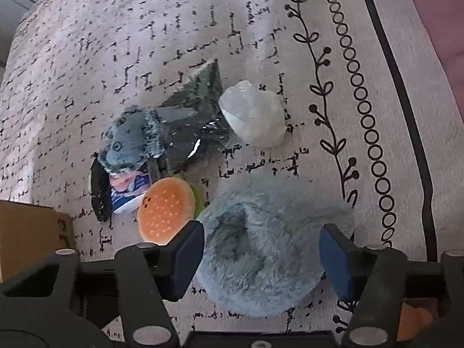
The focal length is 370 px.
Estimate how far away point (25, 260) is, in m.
0.303
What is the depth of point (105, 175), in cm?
32.6
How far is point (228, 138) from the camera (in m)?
0.282
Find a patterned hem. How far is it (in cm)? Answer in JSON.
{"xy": [364, 91], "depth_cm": 25.1}
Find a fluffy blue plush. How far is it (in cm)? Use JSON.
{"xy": [265, 244], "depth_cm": 18.7}
